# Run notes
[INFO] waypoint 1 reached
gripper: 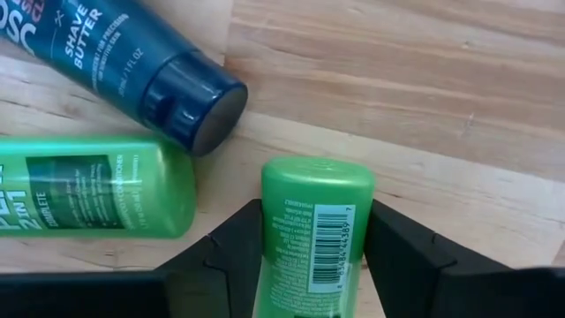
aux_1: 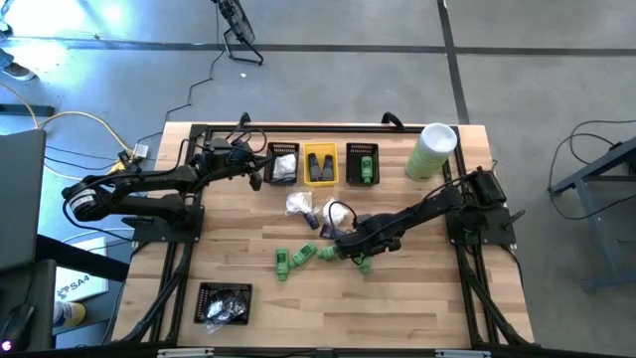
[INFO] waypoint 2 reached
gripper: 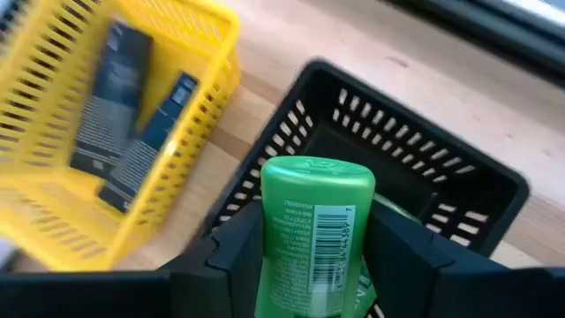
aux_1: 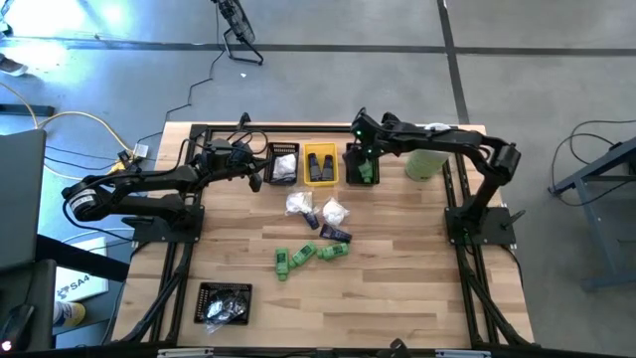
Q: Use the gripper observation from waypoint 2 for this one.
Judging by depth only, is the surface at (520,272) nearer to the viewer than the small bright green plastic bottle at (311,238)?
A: yes
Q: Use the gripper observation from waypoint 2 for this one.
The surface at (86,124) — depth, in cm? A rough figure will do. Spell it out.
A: nineteen centimetres
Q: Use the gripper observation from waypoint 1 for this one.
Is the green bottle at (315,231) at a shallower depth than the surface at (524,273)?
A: no
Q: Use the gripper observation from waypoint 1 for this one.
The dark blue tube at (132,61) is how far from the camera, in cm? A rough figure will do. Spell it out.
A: eight centimetres
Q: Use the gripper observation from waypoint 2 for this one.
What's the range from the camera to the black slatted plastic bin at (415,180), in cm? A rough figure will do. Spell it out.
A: seventeen centimetres
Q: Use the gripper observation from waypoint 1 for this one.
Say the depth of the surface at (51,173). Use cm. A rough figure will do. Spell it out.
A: nine centimetres
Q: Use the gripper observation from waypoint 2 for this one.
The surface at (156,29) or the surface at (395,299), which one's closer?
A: the surface at (395,299)
